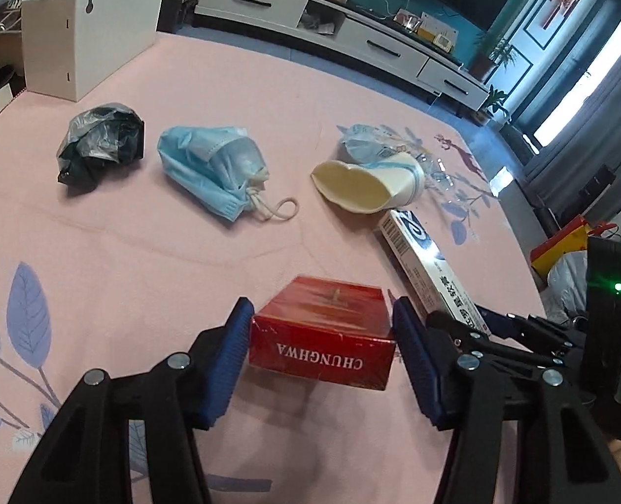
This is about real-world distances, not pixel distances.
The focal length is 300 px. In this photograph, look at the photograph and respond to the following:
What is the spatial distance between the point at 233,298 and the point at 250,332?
0.087m

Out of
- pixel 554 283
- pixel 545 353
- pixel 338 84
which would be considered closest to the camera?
pixel 545 353

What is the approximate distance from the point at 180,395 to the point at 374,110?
45.5 cm

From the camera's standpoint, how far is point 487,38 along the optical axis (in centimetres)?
157.7

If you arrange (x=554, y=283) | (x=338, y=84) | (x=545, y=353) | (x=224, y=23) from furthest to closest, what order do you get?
1. (x=224, y=23)
2. (x=554, y=283)
3. (x=338, y=84)
4. (x=545, y=353)

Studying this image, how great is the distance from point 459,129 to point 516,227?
0.857 metres

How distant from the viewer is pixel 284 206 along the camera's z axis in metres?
0.249

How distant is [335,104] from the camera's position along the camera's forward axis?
1.258 feet

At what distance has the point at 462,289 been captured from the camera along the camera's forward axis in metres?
0.232

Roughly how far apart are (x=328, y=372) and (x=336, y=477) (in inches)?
4.10

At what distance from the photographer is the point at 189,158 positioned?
19.6 centimetres

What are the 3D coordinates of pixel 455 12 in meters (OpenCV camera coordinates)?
(1.003, -1.660, 1.437)

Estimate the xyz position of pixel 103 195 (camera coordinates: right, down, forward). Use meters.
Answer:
(-0.157, -0.039, 0.188)

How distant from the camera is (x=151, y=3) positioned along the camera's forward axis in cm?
25.0

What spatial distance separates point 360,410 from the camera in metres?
0.178

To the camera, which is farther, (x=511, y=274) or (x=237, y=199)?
(x=511, y=274)

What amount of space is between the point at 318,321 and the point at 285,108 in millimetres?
298

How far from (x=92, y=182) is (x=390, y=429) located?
276 millimetres

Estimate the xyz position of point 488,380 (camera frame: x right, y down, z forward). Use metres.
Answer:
(0.046, 0.035, 0.064)

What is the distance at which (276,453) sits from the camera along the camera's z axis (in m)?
0.146

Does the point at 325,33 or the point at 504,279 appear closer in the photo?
the point at 504,279

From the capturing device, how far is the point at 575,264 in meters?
0.829

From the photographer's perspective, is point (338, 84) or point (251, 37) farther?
point (251, 37)
